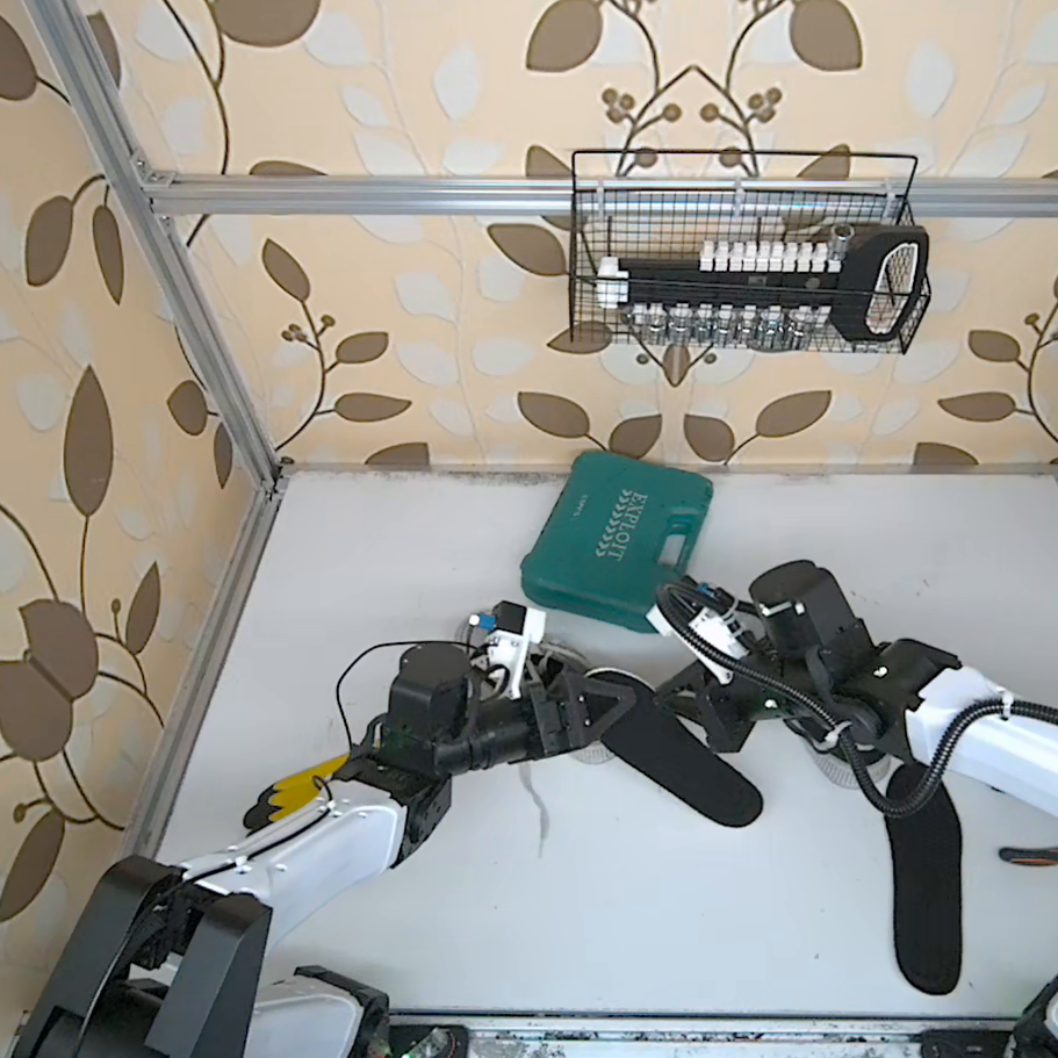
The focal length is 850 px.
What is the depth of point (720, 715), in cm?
72.2
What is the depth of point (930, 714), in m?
0.578
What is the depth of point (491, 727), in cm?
73.6
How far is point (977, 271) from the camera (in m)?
1.019
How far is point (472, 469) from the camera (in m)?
1.240
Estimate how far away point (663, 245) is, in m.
0.965
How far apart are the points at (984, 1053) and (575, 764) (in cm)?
46.7
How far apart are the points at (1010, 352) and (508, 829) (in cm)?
86.0
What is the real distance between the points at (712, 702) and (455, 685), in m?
0.212
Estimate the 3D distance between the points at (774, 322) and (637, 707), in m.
0.421
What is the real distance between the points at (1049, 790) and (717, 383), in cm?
74.1
